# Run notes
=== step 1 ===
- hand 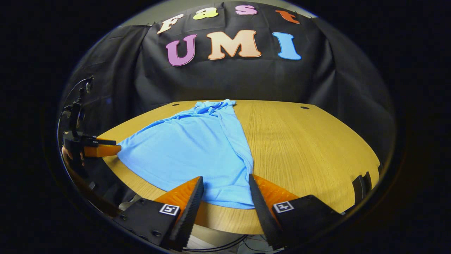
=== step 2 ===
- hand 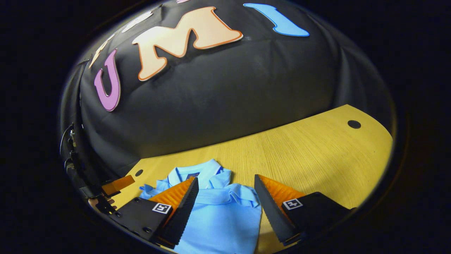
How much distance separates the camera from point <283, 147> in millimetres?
258 mm.
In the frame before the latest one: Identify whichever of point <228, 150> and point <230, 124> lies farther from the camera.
Point <230, 124>.
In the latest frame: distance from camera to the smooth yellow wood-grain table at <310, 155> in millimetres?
196 mm.
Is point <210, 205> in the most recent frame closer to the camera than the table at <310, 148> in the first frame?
Yep.
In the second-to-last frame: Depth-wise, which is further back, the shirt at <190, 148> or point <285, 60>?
Point <285, 60>.
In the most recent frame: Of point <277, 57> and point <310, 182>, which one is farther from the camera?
Point <277, 57>.
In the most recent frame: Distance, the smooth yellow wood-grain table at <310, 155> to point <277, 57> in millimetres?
321 mm.
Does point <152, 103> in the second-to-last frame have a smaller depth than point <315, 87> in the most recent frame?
Nope.
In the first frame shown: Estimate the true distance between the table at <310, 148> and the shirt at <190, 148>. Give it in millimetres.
275 mm.
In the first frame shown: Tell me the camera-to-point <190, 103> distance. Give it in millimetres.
710 mm.
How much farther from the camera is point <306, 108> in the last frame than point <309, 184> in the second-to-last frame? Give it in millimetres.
200 mm.
